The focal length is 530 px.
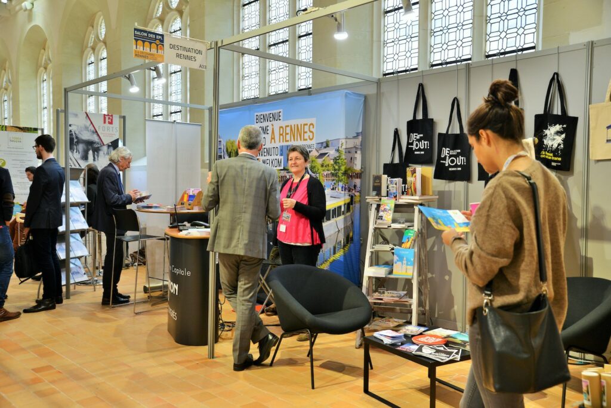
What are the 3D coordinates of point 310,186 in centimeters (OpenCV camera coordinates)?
(5, -15, 470)

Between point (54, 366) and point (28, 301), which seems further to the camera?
point (28, 301)

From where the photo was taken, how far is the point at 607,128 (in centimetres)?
394

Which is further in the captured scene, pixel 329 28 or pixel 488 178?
pixel 329 28

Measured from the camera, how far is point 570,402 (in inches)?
132

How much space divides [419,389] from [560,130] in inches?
91.8

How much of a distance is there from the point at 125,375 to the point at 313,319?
1.49 m

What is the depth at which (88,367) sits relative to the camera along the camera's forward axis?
13.0 ft

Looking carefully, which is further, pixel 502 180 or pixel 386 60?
pixel 386 60

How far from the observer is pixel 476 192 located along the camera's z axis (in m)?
4.77

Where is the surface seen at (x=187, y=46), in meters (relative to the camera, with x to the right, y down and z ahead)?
(-0.92, -1.23, 4.09)

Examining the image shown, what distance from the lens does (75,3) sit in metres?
14.2

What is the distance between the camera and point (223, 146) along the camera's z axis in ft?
24.2

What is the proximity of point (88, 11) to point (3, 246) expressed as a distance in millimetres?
11427

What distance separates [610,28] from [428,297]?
2.95 metres

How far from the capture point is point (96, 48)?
14.6 m

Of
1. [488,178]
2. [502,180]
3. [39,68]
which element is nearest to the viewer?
[502,180]

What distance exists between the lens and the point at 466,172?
15.7 ft

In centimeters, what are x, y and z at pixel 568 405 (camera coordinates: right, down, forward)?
(166, 127, 331)

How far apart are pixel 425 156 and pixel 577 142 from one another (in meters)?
1.35

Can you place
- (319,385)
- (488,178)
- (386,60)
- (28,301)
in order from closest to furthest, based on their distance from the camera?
(319,385) → (488,178) → (28,301) → (386,60)

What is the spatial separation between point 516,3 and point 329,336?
4.24 meters

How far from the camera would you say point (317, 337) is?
15.9ft
